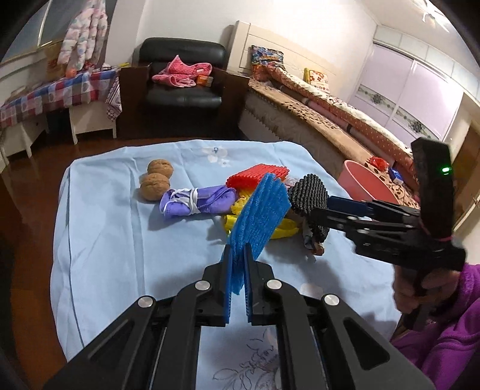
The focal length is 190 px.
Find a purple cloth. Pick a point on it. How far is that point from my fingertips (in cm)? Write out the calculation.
Where the fingertips would meet: pixel (238, 251), depth ≈ 13.1 cm
Purple cloth: pixel (217, 199), depth ≈ 23.3 cm
Forward = object depth - fingertip depth = 23.3 - 13.1 = 10.2 cm
Right of the fingertips ≈ -2.6 cm
Down from the fingertips ≈ -4.0 cm
Straight-line distance = √(forward² + right² + down²) = √(10.2² + (-2.6)² + (-4.0)²) = 11.3 cm
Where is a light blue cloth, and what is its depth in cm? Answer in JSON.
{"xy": [117, 251], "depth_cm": 16.1}
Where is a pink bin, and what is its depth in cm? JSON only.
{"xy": [372, 186], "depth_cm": 48.9}
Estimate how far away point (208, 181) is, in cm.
28.0
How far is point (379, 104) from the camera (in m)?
2.01
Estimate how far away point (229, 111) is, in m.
1.28
